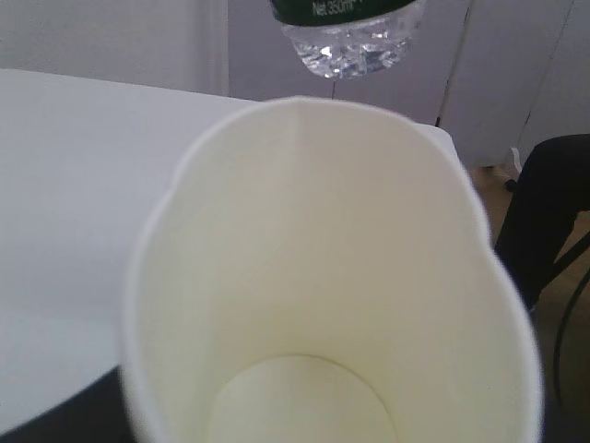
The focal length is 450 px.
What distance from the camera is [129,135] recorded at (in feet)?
1.49

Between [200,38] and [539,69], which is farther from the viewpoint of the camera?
[539,69]

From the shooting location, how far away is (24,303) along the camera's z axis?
0.27 metres

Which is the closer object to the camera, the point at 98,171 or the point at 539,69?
the point at 98,171

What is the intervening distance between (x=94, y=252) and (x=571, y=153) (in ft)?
3.25

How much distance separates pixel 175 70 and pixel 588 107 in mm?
1583

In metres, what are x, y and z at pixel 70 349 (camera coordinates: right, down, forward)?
(-0.119, 0.075, 0.242)

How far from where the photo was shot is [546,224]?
1.08m

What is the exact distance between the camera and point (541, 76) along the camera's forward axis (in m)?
1.75

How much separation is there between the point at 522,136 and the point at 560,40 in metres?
0.39

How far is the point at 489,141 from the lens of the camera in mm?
1892

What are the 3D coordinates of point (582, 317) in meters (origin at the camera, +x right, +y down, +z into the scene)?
(0.856, 0.329, 1.364)

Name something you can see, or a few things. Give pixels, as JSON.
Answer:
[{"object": "paper cup", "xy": [322, 277]}]

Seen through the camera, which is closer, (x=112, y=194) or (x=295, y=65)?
(x=112, y=194)

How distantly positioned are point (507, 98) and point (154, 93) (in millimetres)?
1598

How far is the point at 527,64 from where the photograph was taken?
1693 mm

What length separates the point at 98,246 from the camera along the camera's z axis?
1.021 ft

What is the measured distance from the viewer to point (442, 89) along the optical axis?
167.2 centimetres
